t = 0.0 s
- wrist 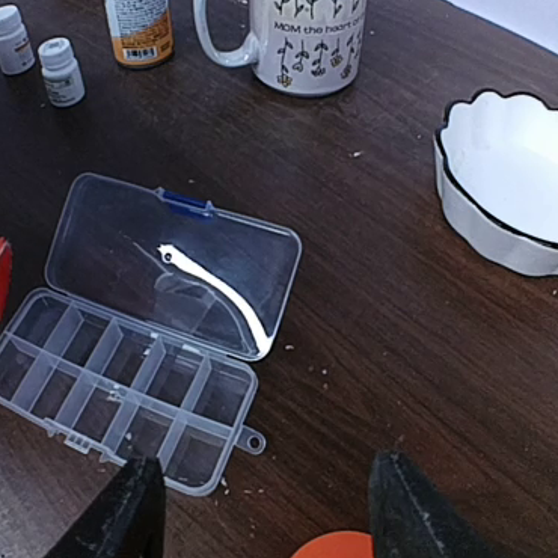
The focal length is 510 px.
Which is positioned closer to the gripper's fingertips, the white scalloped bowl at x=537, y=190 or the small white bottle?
the white scalloped bowl
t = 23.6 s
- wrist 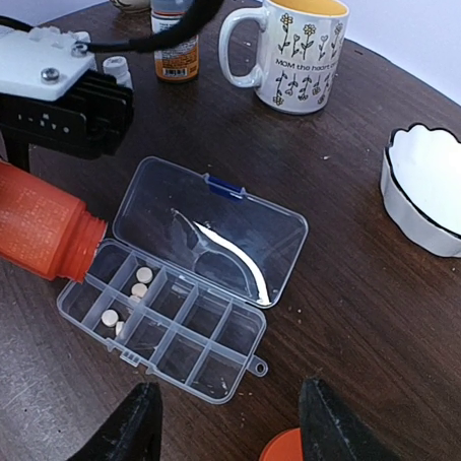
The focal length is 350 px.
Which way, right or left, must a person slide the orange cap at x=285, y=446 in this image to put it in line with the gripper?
left
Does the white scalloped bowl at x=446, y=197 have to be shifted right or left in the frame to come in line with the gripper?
left
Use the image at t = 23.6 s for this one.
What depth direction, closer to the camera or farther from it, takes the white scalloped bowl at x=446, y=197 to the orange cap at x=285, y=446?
closer
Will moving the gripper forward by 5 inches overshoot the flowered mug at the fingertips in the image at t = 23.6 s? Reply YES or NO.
NO
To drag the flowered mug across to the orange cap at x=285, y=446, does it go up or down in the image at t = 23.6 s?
down
